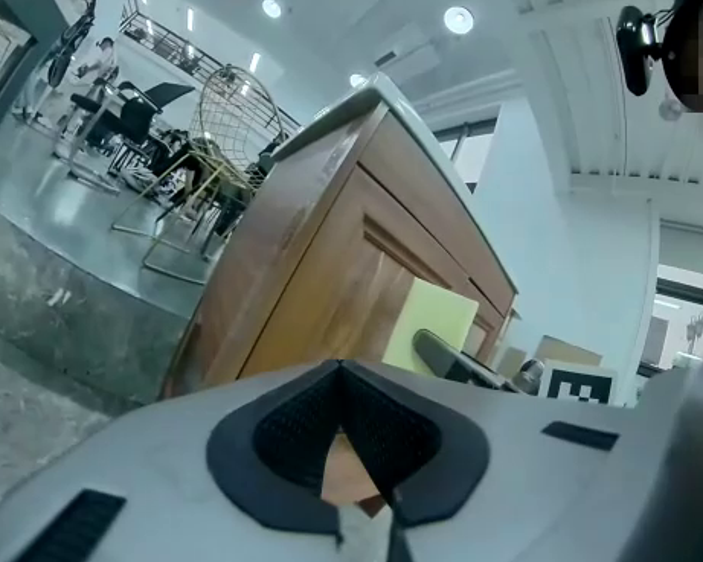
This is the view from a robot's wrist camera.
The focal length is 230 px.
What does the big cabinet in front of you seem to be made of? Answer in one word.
Wood
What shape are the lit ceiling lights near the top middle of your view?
Round, like discs
What distance is the wooden cabinet at <298, 264> from the camera at? Roughly is fine. Reply in plain English.
In camera coordinates, the wooden cabinet at <298, 264> has a depth of 193 millimetres.
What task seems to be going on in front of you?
A flat yellow item is being held against the front of the cabinet, perhaps to wipe it.
In three-dimensional space, how far apart are the spot at <441, 317> and the wooden cabinet at <298, 264>? Roughly is fine. Reply in plain English.
In the real scene, the spot at <441, 317> and the wooden cabinet at <298, 264> are separated by 160 millimetres, point to point.
